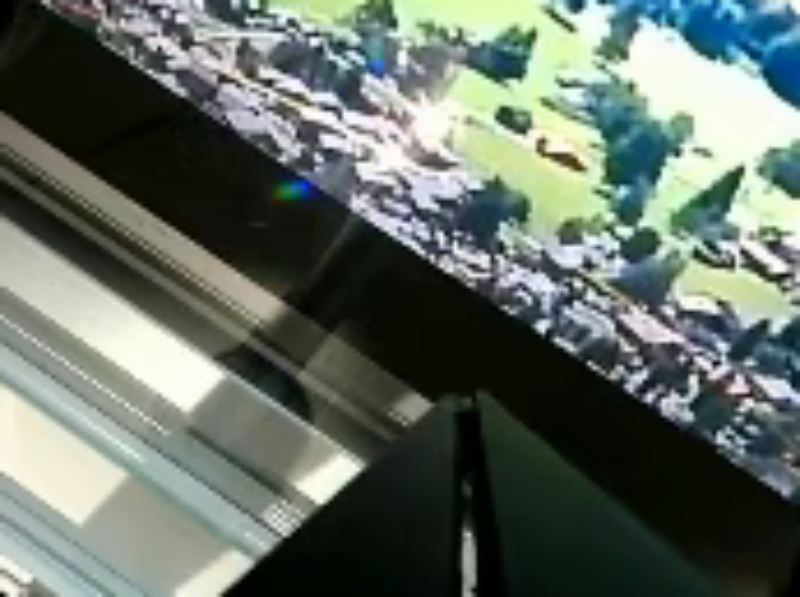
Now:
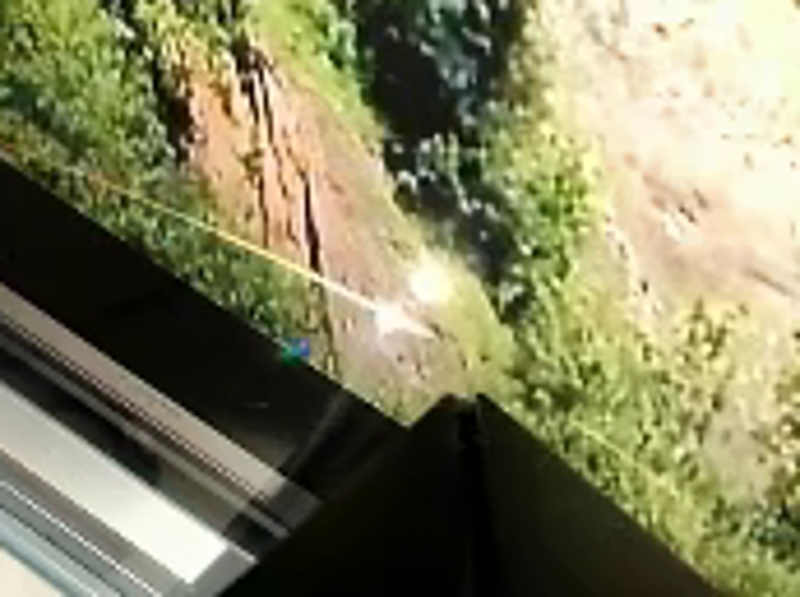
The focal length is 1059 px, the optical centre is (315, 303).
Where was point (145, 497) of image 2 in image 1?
[141, 325]
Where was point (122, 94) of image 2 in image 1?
moved
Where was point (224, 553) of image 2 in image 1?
[222, 381]
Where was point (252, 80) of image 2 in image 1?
moved
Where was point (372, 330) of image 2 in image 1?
[382, 155]
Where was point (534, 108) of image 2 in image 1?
moved
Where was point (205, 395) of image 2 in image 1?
[207, 223]
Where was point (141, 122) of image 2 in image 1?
moved
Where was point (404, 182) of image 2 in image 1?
moved
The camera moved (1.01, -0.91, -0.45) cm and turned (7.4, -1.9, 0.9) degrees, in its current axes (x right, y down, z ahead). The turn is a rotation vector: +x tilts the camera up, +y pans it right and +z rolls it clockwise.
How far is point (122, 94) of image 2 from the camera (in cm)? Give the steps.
In image 1: it moved, so can't triangulate
Depth ~ 25.2 cm
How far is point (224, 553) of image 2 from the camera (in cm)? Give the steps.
In image 1: (222, 381)
Lens distortion: small
With the camera's turn undone = (222, 381) rotated by (-7.4, 1.9, -0.9) degrees = (258, 521)
Parallax in x = 258 - 224 = 34 px
Pixels from centre = 258 - 315 = -57 px
Depth = (focal length * move right - pixels from centre * move ahead) / parallax = (1059 * 1.01 - (-57) * (-0.45)) / 34 = (1069.59 - 25.65) / 34 = 1043.94 / 34 = 30.7 cm
